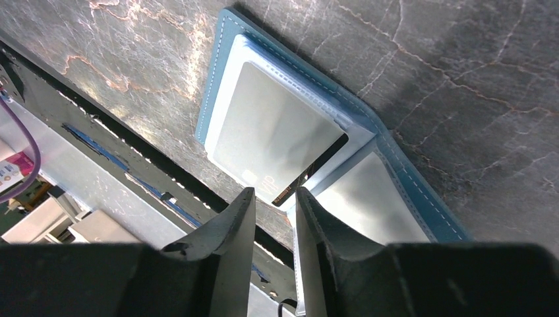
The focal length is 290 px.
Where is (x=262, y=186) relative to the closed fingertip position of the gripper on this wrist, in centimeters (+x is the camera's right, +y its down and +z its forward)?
(-0.8, -0.1, 2.5)

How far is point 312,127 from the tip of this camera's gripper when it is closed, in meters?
0.044

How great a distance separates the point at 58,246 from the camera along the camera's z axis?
3.3 centimetres

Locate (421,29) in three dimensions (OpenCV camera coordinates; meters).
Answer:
(0.046, -0.041, 0.090)

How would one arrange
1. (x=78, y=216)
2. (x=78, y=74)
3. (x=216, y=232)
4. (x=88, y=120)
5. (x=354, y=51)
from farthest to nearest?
1. (x=78, y=216)
2. (x=88, y=120)
3. (x=78, y=74)
4. (x=354, y=51)
5. (x=216, y=232)

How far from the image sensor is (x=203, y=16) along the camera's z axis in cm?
13.1

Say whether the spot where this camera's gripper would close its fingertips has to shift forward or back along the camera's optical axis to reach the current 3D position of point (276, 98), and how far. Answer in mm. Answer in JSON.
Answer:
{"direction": "back", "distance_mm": 28}

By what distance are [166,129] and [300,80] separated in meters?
0.145

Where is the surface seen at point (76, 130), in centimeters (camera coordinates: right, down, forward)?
(-23.8, -3.5, 33.3)

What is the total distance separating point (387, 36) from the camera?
0.316 feet

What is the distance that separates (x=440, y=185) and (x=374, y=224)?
0.034 m

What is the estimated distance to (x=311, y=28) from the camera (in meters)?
0.108

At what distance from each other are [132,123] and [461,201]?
248mm

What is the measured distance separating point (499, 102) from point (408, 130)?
31 millimetres

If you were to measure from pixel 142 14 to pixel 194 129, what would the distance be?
0.076m

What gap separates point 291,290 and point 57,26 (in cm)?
31.2

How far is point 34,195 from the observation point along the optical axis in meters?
3.666

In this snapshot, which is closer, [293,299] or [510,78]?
[510,78]

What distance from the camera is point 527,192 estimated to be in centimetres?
10.6

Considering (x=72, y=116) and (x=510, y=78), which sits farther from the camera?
(x=72, y=116)

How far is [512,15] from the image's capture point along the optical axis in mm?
77

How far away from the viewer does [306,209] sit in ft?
0.356

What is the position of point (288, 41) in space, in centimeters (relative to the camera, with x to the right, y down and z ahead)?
(0.4, -4.8, 11.7)

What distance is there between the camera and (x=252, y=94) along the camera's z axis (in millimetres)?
128

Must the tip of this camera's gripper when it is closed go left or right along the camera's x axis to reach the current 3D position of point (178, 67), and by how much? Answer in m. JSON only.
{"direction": "left", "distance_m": 0.056}

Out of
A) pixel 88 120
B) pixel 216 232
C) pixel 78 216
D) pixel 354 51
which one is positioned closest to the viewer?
pixel 216 232

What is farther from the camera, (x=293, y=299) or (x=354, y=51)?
(x=293, y=299)
